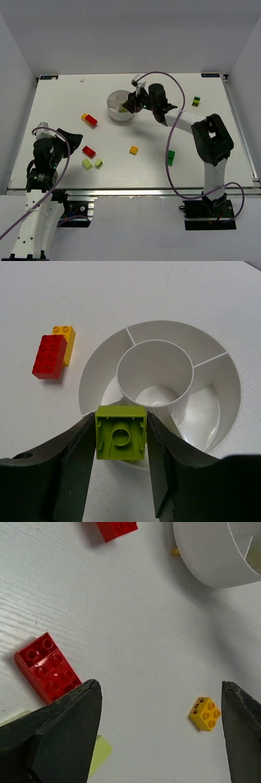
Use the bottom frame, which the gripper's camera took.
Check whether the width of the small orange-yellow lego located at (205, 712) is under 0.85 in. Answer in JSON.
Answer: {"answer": false}
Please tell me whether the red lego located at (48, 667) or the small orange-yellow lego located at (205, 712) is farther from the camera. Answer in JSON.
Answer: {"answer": "small orange-yellow lego"}
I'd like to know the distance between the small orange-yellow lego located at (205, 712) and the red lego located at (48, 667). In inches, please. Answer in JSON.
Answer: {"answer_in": 8.3}
